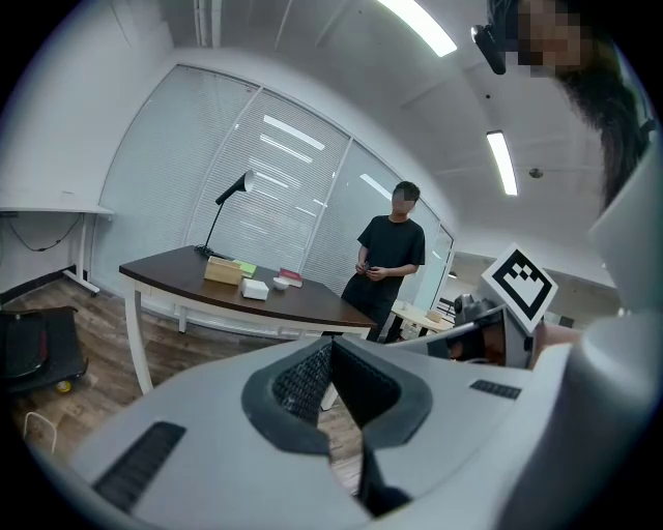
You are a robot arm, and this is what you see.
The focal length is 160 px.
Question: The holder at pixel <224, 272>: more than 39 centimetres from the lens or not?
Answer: yes

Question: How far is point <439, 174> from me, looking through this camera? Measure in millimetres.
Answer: I'd estimate 2310 millimetres.

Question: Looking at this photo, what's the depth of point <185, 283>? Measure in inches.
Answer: Close to 18.0 inches.

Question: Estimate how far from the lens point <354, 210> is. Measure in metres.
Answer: Depth: 1.674 metres.

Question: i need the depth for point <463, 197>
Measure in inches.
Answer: It's 109.0 inches away.

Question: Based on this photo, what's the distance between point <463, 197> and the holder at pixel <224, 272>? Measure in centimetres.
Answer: They're about 438.5 centimetres apart.

